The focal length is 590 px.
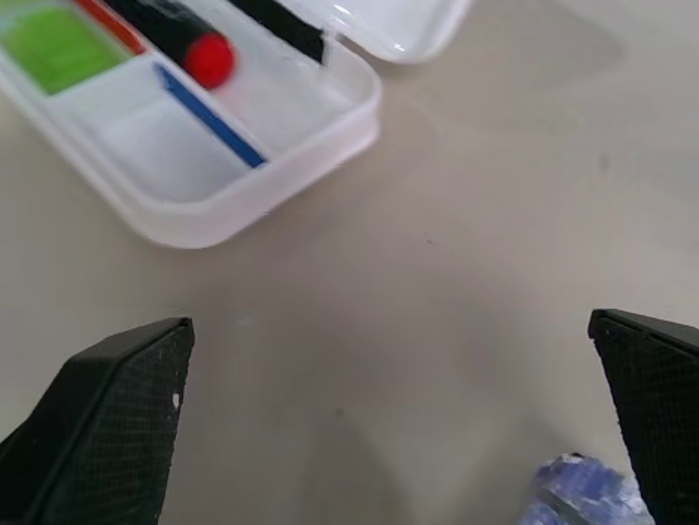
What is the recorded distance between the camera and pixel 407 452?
13.3 cm

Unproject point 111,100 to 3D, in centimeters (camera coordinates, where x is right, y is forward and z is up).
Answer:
(-7.5, 18.6, 5.1)

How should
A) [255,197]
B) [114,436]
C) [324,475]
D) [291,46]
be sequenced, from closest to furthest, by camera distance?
[114,436]
[324,475]
[255,197]
[291,46]

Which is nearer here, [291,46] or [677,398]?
[677,398]

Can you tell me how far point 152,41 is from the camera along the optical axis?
0.19m

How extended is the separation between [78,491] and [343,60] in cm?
16.6

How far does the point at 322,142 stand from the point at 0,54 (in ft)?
0.35

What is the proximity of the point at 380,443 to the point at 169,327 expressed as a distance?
0.06 m

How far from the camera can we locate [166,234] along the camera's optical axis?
0.530 ft

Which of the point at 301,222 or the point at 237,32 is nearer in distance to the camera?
the point at 301,222

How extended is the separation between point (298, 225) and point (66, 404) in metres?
0.11

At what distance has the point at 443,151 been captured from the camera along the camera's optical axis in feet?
0.63

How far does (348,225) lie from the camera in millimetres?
171

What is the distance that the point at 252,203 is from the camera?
0.552 ft

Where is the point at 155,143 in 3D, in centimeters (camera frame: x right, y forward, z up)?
(-6.0, 18.3, 3.7)

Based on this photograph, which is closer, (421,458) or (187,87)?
(421,458)

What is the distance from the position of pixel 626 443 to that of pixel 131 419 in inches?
2.86

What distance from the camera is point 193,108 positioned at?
189 millimetres

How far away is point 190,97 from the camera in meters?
0.19

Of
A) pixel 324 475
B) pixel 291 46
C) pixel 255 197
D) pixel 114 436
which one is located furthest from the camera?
pixel 291 46

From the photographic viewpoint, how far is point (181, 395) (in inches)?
3.76

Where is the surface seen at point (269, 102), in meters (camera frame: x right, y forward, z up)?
(-0.026, 0.196, 0.053)
